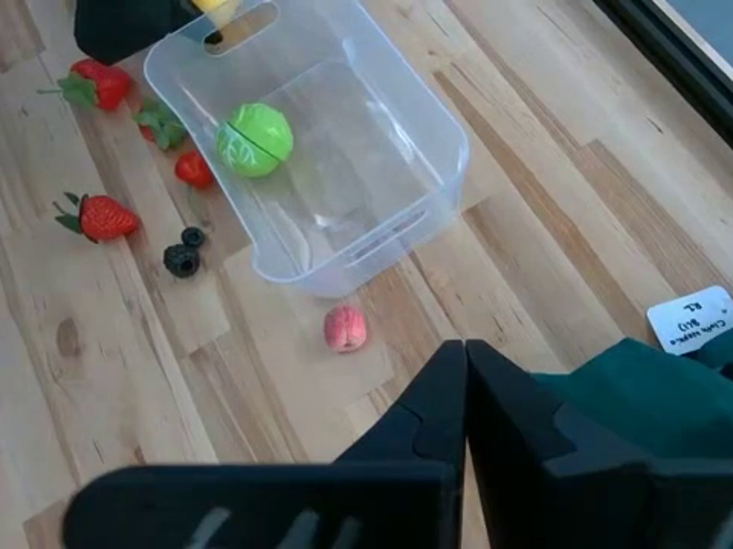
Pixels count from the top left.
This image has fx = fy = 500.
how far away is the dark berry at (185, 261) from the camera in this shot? Around 37.7 cm
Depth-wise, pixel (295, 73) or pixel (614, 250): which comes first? Pixel (614, 250)
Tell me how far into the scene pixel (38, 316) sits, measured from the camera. Around 39.7 cm
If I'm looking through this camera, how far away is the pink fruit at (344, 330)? Around 33.2 cm
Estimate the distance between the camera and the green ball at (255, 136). Around 36.7 cm
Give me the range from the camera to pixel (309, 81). Around 41.6 cm
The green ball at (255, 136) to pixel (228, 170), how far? Around 3.8 cm
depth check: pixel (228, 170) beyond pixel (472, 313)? Yes
